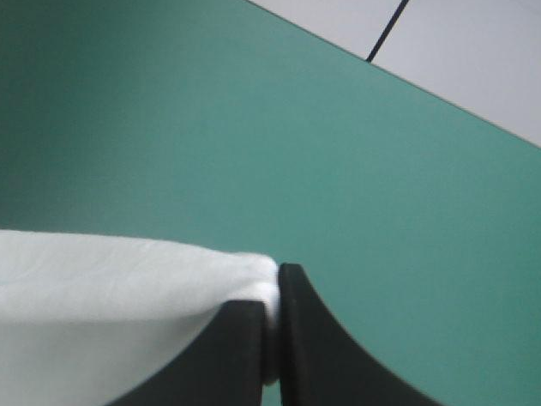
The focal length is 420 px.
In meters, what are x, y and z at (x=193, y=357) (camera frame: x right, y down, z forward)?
(-0.013, 0.027, 0.075)

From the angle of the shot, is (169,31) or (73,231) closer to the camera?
(73,231)

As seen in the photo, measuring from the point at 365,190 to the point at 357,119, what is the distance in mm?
68

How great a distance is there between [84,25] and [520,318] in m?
0.426

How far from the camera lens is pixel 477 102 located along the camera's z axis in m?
0.426

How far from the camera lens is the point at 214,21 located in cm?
36.9

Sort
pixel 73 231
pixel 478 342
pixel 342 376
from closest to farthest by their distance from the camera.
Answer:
1. pixel 342 376
2. pixel 73 231
3. pixel 478 342

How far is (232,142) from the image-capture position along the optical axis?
336 mm

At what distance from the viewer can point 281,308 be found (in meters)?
0.098

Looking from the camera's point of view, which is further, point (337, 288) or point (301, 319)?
point (337, 288)

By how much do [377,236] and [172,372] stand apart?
296 millimetres

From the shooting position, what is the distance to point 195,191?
0.313 m

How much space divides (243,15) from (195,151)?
5.80 inches

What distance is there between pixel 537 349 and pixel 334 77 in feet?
0.944

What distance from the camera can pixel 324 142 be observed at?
0.363 m

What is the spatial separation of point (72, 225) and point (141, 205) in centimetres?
4.5

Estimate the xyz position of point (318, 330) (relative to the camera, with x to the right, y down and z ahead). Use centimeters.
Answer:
(0.9, 2.5, 8.5)

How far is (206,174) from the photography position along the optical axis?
320 millimetres

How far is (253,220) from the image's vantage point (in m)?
0.320

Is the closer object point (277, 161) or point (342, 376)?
point (342, 376)

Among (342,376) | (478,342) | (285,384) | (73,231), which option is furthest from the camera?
(478,342)

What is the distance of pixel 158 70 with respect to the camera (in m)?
0.335

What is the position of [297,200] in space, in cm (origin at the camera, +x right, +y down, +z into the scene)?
(2.1, -0.2, 33.7)
